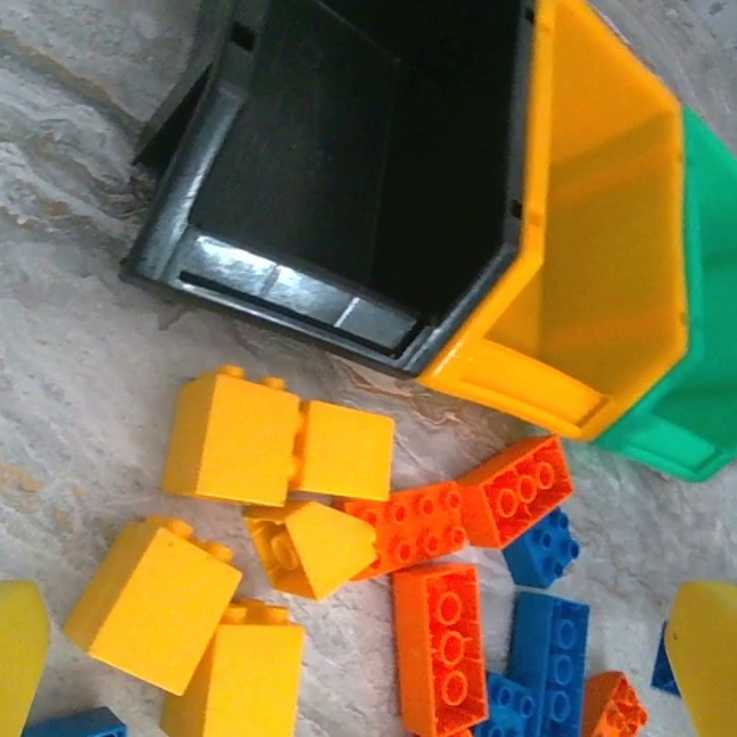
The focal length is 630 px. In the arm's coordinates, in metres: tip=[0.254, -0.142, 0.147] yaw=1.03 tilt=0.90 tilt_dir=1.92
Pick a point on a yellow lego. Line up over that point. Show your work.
Yellow lego: pixel (146, 615)
Spot straight below the gripper: (123, 567)
Offset right in the image ≈ 0.007 m
Offset up in the image ≈ -0.013 m
Image right, in the arm's axes = (cos(yaw), sin(yaw)) = (cos(1.03), sin(1.03)) = (0.515, 0.857)
Image up, in the arm's axes = (-sin(yaw), cos(yaw)) = (-0.857, 0.515)
Move = offset right · image right + offset up · image up = 0.007 · (0.515, 0.857) + (-0.013) · (-0.857, 0.515) = (0.015, -0.001) m
Goal = tip + move = (0.254, -0.142) + (0.015, -0.001) = (0.269, -0.143) m
Distance to move = √(0.015² + (-0.001)²) = 0.015 m
Already lined up (within 0.02 m)? 0.015 < 0.02, so yes
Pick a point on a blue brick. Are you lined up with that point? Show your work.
Blue brick: pixel (550, 626)
Spot straight below the gripper: (123, 567)
Offset right in the image ≈ 0.203 m
Offset up in the image ≈ -0.038 m
Image right, in the arm's axes = (cos(yaw), sin(yaw)) = (cos(1.03), sin(1.03)) = (0.515, 0.857)
Image up, in the arm's axes = (-sin(yaw), cos(yaw)) = (-0.857, 0.515)
Move = offset right · image right + offset up · image up = 0.203 · (0.515, 0.857) + (-0.038) · (-0.857, 0.515) = (0.137, 0.154) m
Goal = tip + move = (0.254, -0.142) + (0.137, 0.154) = (0.391, 0.012) m
Distance to move = √(0.137² + 0.154²) = 0.206 m
Lined up (within 0.02 m)? 0.206 ≥ 0.02, so no
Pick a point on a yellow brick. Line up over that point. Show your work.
Yellow brick: pixel (313, 547)
Spot straight below the gripper: (123, 567)
Offset right in the image ≈ 0.063 m
Offset up in the image ≈ 0.004 m
Image right, in the arm's axes = (cos(yaw), sin(yaw)) = (cos(1.03), sin(1.03)) = (0.515, 0.857)
Image up, in the arm's axes = (-sin(yaw), cos(yaw)) = (-0.857, 0.515)
Move = offset right · image right + offset up · image up = 0.063 · (0.515, 0.857) + 0.004 · (-0.857, 0.515) = (0.029, 0.056) m
Goal = tip + move = (0.254, -0.142) + (0.029, 0.056) = (0.283, -0.086) m
Distance to move = √(0.029² + 0.056²) = 0.063 m
Already lined up (within 0.02 m)? 0.063 ≥ 0.02, so no
